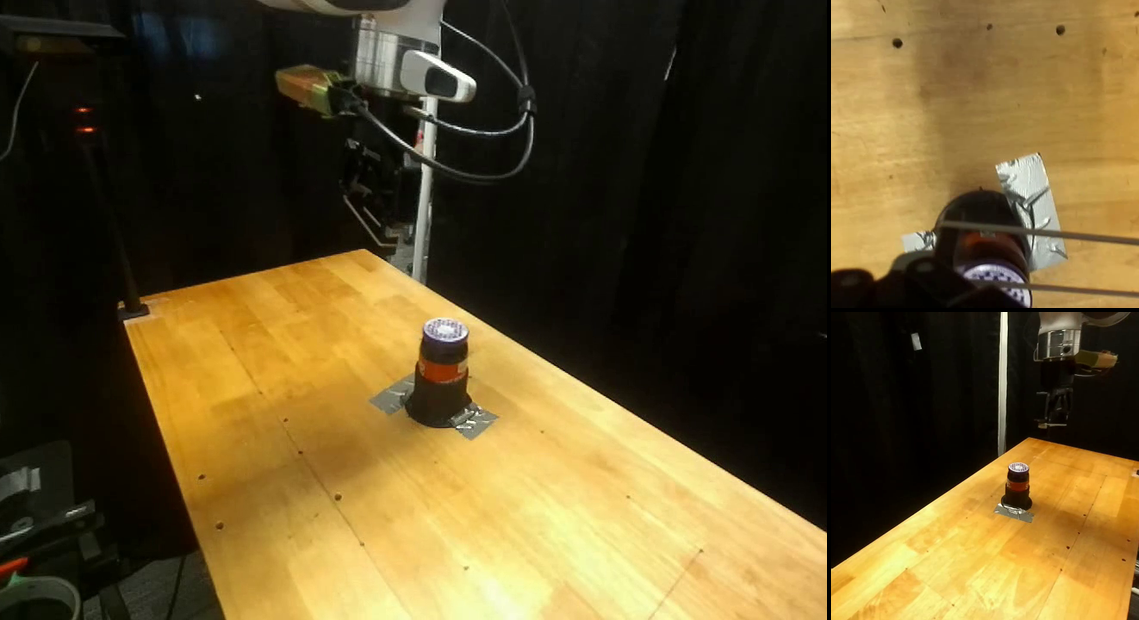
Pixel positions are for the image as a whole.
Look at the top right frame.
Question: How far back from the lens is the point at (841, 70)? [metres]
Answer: ~0.409 m

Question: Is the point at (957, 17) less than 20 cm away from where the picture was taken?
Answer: Nope

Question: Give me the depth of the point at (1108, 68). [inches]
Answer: ~16.4 in

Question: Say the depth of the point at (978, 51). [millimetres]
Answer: ~409 mm

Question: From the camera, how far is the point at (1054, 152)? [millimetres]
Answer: ~434 mm

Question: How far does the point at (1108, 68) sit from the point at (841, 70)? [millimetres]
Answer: ~261 mm

